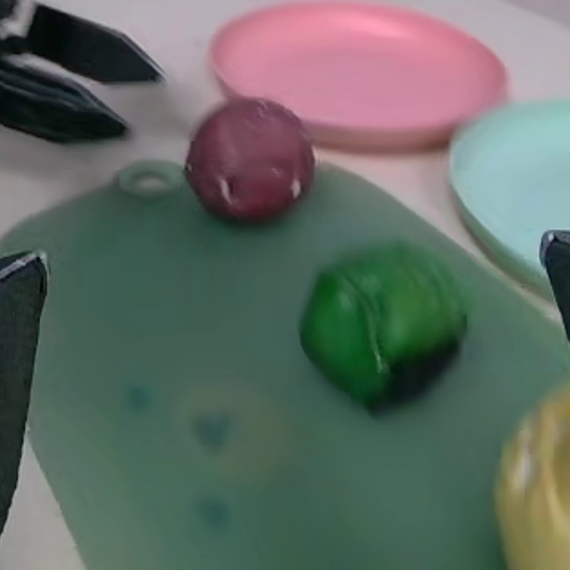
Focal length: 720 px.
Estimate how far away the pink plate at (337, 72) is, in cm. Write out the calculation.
True span ~ 18.8 cm
Opposite edges: (213, 62), (505, 87)
Span in the image = sqrt((505 - 213)**2 + (87 - 62)**2) = 293 px
Depth = focal length * true span / span in the image = 720 * 18.8 / 293 = 46.2 cm
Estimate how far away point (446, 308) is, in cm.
24.4
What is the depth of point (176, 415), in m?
0.26
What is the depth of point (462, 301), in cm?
25.2
